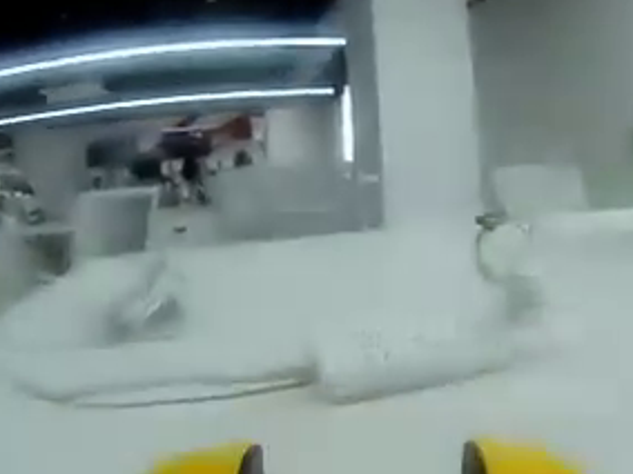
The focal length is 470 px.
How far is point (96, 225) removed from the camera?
1765mm

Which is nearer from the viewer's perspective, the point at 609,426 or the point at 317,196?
the point at 609,426

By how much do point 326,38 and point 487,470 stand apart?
14.149 ft

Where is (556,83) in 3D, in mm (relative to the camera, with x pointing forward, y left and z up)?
(2806, -1625, 1052)

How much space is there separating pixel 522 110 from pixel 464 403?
3403 millimetres

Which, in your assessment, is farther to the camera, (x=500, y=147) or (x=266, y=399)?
(x=500, y=147)

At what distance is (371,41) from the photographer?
2.83 meters

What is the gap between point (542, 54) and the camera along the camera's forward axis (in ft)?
9.48

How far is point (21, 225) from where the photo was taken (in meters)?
2.24

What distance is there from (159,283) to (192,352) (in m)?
0.15

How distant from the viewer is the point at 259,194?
53.71 inches

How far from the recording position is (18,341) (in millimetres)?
440

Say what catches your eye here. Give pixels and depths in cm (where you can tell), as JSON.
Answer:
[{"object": "white cable", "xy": [221, 395]}, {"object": "small white charger", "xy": [507, 252], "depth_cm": 36.6}, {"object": "white power strip", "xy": [400, 359], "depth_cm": 32.7}]

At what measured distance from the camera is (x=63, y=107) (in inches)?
150.38

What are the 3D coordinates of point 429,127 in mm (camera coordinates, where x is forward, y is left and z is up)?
(2901, -714, 697)

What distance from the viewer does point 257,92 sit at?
4.12 meters

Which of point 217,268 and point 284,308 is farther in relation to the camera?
point 217,268

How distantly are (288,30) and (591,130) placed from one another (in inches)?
106.71
